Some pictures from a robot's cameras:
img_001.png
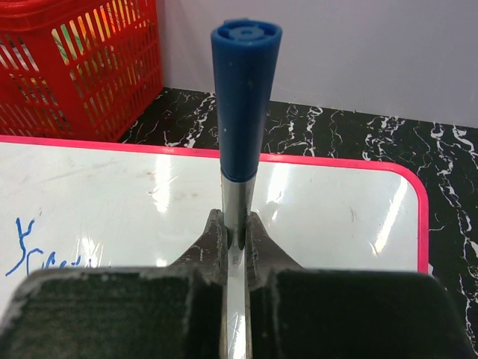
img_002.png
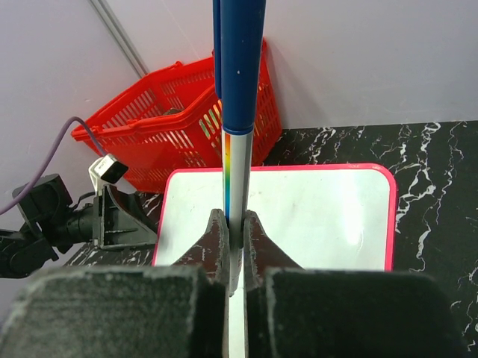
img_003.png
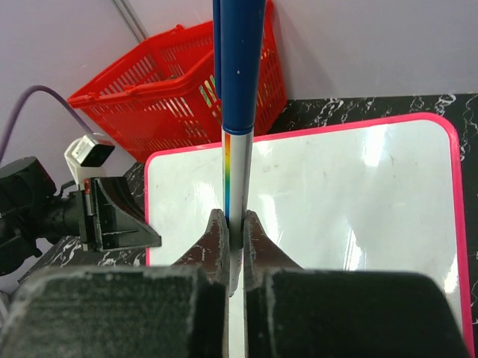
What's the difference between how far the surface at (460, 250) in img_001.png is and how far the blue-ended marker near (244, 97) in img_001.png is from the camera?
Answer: Approximately 29.5 cm.
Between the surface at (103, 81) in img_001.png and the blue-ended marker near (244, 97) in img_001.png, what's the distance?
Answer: Approximately 45.7 cm.
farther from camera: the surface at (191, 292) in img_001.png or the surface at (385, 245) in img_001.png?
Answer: The surface at (385, 245) in img_001.png.
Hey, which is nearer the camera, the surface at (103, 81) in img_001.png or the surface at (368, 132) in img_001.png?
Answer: The surface at (103, 81) in img_001.png.
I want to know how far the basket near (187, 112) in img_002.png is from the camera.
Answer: Approximately 46.6 cm.
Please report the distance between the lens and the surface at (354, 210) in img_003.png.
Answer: Approximately 26.5 cm.
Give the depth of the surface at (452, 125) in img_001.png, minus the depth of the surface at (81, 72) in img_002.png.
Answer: -24.4 cm.
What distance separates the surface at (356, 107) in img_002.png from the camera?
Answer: Approximately 63.2 cm.
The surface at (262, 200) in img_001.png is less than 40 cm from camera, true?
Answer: Yep.
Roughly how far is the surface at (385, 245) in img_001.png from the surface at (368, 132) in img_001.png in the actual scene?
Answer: Approximately 39.0 cm.
